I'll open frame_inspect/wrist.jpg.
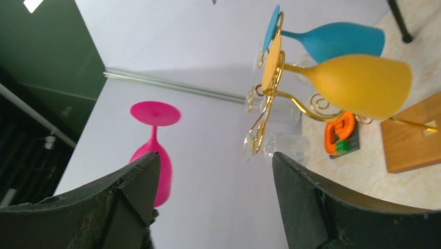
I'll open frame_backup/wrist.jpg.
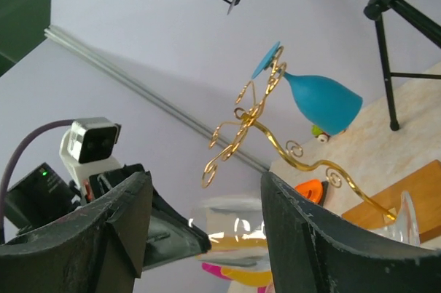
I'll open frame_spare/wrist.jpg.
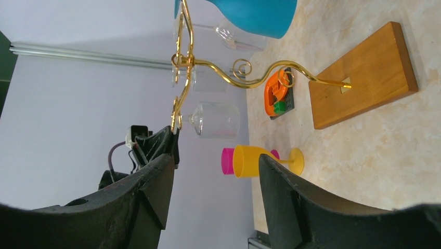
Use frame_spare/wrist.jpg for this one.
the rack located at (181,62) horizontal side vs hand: Left
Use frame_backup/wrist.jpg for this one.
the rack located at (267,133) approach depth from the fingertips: 0.240 m
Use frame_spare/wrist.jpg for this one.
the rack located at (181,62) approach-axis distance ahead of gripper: 0.220 m
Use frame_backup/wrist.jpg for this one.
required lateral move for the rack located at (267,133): Right
